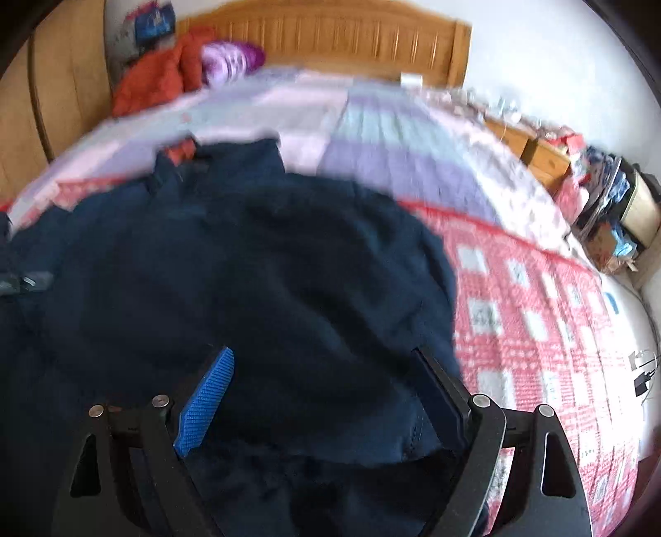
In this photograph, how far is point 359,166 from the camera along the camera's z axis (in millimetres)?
395

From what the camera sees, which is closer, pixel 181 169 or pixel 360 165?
pixel 181 169

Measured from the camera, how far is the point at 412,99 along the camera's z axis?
0.941 m

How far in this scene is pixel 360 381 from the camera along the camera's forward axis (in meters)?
0.111

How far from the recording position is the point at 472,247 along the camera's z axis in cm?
28.8

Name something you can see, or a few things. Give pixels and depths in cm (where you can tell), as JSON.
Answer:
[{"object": "orange garment", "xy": [161, 78]}, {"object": "purple patchwork quilt", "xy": [372, 136], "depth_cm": 50.1}, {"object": "red-and-white checked blanket", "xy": [537, 322], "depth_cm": 21.6}, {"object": "wooden headboard", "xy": [330, 37]}]

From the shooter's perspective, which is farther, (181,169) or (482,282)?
(181,169)

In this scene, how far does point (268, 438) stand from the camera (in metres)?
0.101

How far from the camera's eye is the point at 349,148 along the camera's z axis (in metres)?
0.441

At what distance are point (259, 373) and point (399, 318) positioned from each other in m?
0.077

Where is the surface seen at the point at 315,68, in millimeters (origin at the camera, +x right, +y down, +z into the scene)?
(-51, -1388, 1244)

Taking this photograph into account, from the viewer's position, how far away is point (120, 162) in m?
0.438

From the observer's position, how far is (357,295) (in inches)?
5.37

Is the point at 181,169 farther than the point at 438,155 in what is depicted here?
No

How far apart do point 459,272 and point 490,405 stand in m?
0.222

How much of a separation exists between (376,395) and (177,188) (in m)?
0.317

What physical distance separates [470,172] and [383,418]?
549 mm

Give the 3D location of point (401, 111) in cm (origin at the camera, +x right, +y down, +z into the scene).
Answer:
(27.3, -59.2, 72.1)
